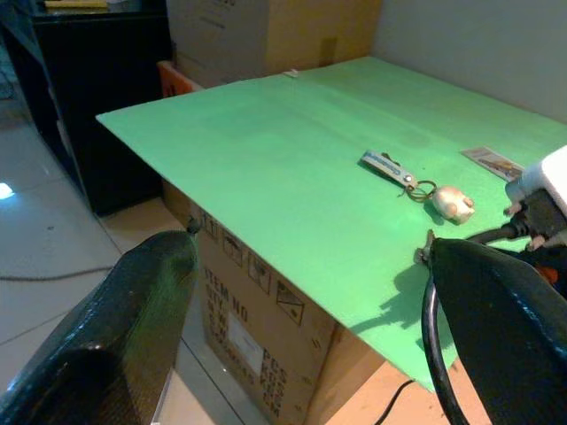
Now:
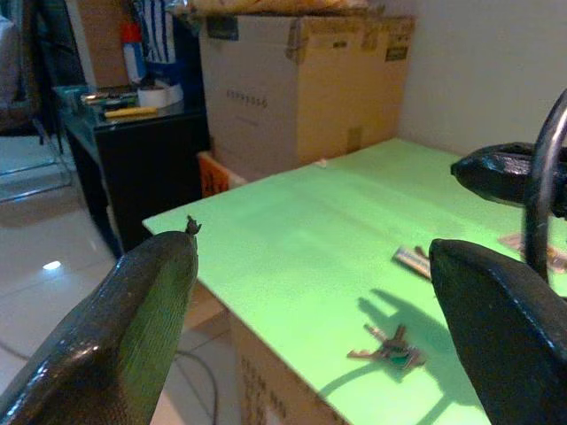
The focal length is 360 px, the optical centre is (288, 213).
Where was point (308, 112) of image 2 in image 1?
[280, 12]
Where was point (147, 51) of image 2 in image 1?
out of view
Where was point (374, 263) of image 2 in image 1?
[341, 165]
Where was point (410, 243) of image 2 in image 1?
[378, 149]
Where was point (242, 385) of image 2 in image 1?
[204, 296]
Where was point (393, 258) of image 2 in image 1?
[360, 161]
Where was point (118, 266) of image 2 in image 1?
on the gripper
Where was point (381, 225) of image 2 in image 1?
[350, 133]
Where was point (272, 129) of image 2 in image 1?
[240, 33]
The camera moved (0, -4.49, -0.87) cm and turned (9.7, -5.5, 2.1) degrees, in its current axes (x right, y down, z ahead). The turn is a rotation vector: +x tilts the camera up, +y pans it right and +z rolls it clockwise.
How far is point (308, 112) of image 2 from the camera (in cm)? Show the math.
In image 1: (280, 12)
Lens distortion: small
With the camera's turn undone = (280, 12) rotated by (-9.7, 5.5, -2.1) degrees = (308, 85)
Disparity in y = 85 − 112 = -27 px
Pixels from centre = 85 − 213 = -128 px
Depth = (focal length × move down − pixels from centre × move ahead) / disparity = (360 × (-4.49) − (-128) × (-0.87)) / (-27) = (-1616.4 − 111.36) / (-27) = -1727.76 / (-27) = 64.0 cm
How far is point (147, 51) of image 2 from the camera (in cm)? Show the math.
In image 1: out of view, so can't triangulate
Depth by eye ≈ 106.2 cm
